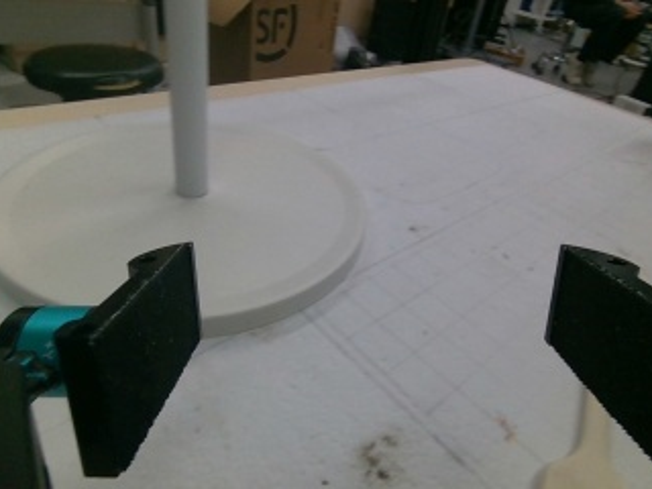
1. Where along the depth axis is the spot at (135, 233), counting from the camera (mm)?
221 mm.
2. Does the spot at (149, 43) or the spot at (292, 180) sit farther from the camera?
The spot at (149, 43).
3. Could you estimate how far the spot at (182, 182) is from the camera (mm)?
250 mm.
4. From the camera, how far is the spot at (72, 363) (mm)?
63 mm.
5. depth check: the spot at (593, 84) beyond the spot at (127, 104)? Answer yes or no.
Yes.
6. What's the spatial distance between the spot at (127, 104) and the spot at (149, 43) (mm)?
1661 mm.
